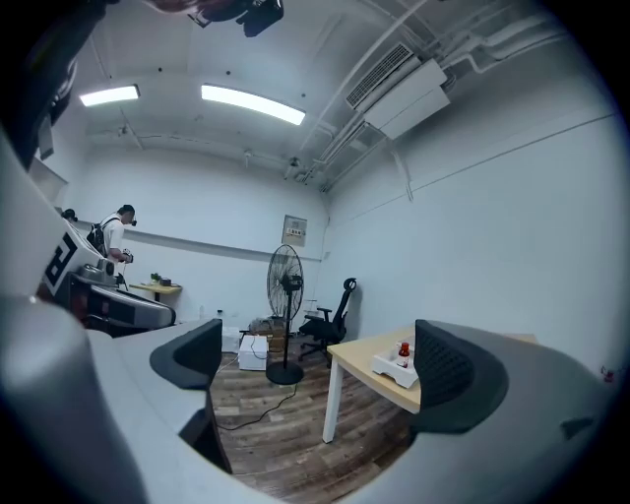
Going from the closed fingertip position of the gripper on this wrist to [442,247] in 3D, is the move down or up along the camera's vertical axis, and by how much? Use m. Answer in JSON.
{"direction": "up", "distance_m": 0.063}

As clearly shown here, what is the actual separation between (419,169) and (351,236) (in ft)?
4.340

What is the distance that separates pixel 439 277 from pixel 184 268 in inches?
126.13

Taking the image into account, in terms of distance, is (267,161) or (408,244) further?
(267,161)

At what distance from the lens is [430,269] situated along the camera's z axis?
3.872ft

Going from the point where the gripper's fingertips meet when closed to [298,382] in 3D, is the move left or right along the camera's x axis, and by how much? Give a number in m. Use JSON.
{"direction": "left", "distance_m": 0.154}

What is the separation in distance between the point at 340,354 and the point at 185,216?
2.689 meters

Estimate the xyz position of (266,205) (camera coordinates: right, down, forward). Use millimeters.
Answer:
(-856, -766, 2494)

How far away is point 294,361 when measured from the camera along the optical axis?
1.581 meters

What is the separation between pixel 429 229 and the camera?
4.061 ft

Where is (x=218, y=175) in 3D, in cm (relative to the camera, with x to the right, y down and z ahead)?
(-166.4, -125.5, 214.2)

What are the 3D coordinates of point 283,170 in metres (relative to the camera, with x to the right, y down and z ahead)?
(-0.598, -1.508, 2.654)

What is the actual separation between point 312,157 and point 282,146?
591 mm

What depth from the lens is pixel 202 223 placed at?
6.527 feet

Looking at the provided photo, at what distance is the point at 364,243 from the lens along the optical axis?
2030 millimetres

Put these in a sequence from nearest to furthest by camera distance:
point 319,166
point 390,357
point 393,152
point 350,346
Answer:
point 390,357 → point 350,346 → point 393,152 → point 319,166

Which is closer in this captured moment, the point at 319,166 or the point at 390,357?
the point at 390,357

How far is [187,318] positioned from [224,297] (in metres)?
0.707

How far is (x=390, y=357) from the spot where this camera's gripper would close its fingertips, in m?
0.668

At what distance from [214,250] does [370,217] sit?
241.5 centimetres

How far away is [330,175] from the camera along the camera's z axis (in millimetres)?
2742

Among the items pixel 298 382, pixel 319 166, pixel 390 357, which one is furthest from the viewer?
pixel 319 166

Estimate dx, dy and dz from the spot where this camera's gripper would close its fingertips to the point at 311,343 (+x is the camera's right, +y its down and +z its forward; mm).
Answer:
(-47, 1471, 2057)

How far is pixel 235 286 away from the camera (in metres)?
2.177

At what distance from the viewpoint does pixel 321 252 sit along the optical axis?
9.455 feet

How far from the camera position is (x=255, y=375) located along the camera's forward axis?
1.195m

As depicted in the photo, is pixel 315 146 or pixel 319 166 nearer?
pixel 315 146
